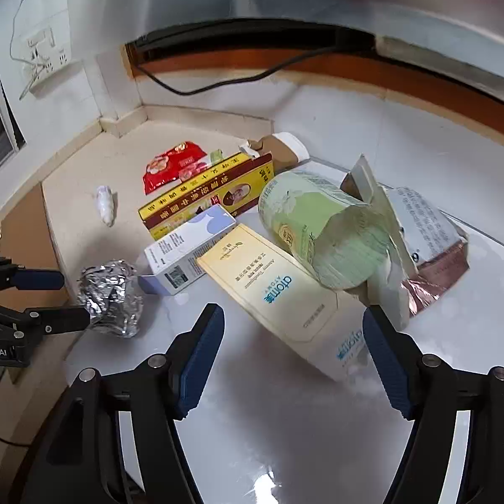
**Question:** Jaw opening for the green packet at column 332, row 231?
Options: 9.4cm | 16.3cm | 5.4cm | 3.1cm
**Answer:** 5.4cm

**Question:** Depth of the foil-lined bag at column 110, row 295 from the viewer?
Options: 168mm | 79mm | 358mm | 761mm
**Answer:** 168mm

